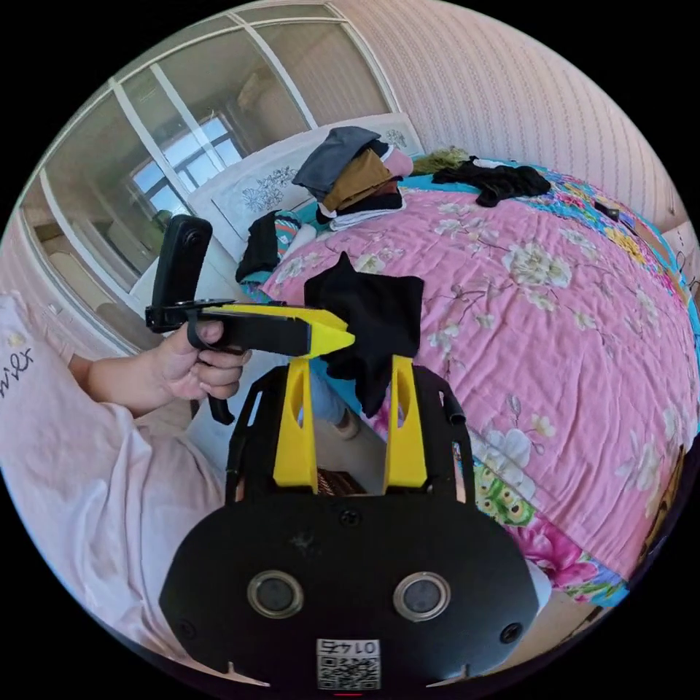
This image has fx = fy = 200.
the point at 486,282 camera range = 376 millimeters
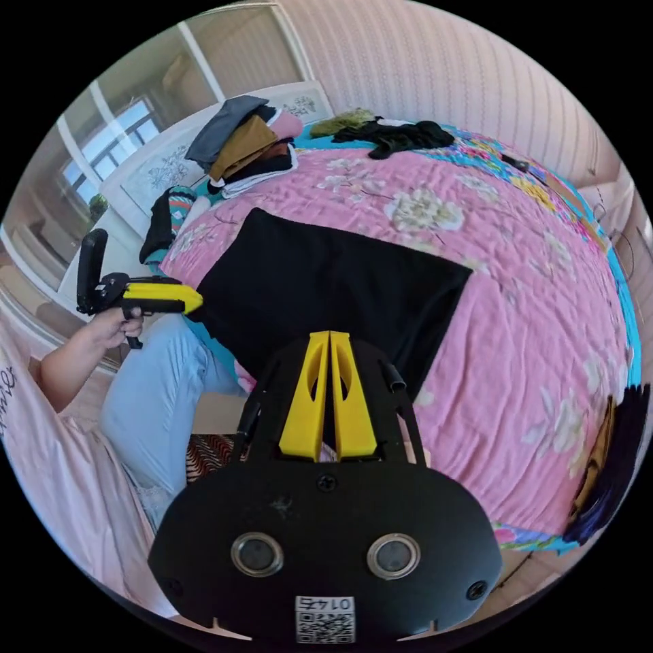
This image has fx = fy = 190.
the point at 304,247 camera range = 336 millimeters
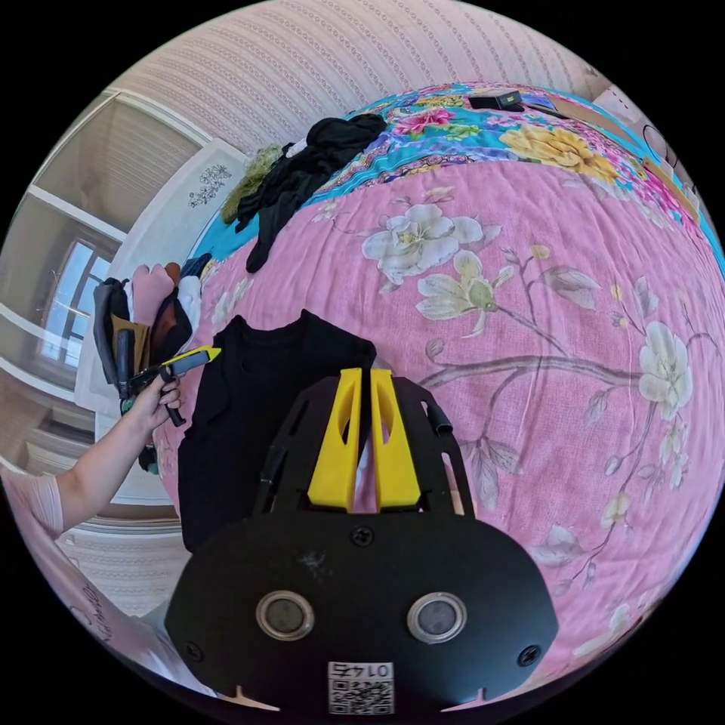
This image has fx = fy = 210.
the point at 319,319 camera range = 246 millimeters
